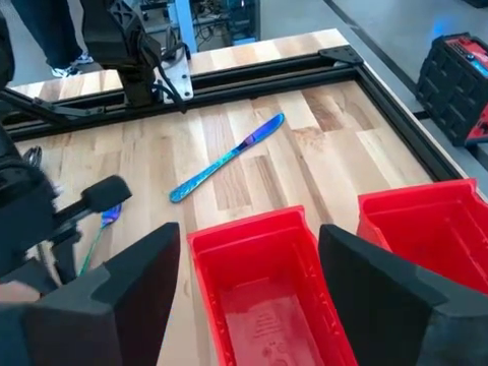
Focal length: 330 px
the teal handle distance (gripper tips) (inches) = 13.1
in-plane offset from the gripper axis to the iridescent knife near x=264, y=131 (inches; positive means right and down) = +2.2, +2.0
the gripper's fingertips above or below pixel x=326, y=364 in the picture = above
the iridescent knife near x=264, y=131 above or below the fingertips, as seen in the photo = above
